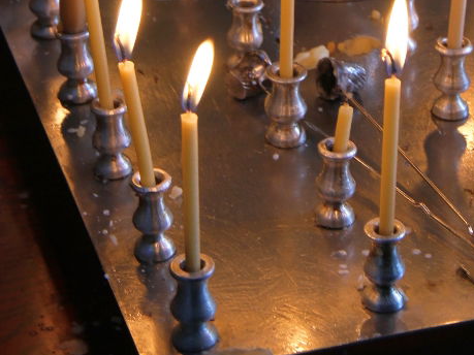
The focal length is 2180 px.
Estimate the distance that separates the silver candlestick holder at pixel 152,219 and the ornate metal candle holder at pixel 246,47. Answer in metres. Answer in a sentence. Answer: From the silver candlestick holder at pixel 152,219 to the ornate metal candle holder at pixel 246,47 it is 0.137 m.
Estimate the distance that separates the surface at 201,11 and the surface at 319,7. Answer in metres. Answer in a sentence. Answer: From the surface at 201,11 to the surface at 319,7 it is 0.056 m.
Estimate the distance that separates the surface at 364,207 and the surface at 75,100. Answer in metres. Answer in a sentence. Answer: From the surface at 364,207 to the surface at 75,100 it is 0.144 m.
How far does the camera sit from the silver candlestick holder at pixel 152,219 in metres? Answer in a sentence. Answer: The silver candlestick holder at pixel 152,219 lies at roughly 0.863 m from the camera.
